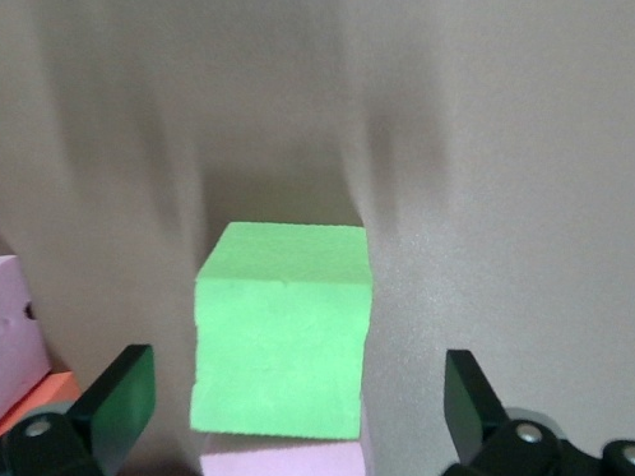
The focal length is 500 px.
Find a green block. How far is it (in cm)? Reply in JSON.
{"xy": [283, 328], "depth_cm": 15.4}
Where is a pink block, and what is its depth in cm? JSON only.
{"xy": [283, 466], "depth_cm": 17.1}
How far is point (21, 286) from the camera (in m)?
0.226
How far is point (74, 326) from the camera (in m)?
0.233
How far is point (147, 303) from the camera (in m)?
0.229
